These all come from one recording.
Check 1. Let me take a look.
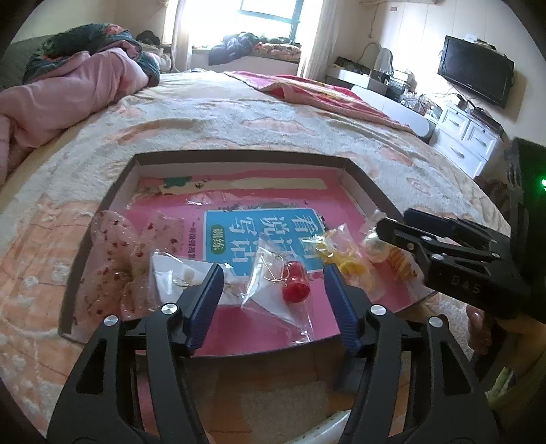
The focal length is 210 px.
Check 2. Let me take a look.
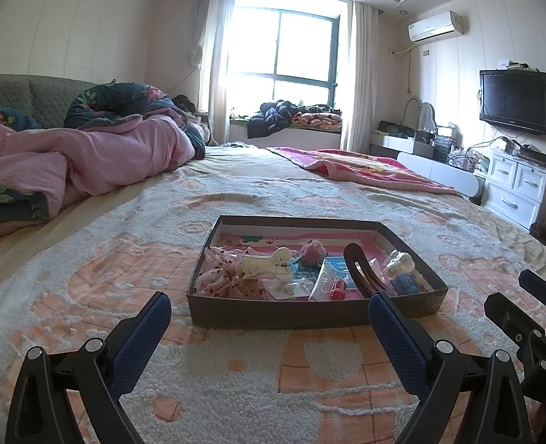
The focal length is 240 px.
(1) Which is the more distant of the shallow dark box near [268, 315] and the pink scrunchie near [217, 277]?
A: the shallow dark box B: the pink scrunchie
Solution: B
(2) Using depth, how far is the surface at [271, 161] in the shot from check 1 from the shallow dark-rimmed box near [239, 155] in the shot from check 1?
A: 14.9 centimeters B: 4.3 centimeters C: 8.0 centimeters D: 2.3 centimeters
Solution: B
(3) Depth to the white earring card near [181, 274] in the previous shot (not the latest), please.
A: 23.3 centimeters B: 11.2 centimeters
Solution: B
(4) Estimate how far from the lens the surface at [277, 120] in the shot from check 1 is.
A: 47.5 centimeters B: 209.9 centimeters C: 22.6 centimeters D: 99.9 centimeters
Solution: A
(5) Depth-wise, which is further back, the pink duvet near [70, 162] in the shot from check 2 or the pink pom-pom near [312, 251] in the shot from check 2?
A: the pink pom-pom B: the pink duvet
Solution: B
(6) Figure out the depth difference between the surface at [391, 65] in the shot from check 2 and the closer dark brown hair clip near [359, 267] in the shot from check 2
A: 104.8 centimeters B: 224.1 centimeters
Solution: B
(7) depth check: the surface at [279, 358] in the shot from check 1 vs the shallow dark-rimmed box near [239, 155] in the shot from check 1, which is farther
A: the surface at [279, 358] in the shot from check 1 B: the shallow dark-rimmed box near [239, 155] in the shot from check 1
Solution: B
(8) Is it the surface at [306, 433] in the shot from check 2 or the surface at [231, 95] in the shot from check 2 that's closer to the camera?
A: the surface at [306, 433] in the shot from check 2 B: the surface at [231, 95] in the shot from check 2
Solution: A
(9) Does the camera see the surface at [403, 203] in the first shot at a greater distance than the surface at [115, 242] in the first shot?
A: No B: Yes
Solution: B
